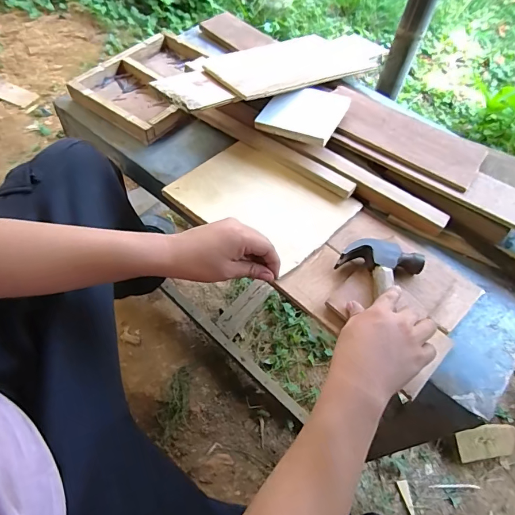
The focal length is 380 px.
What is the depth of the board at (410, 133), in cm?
68.8
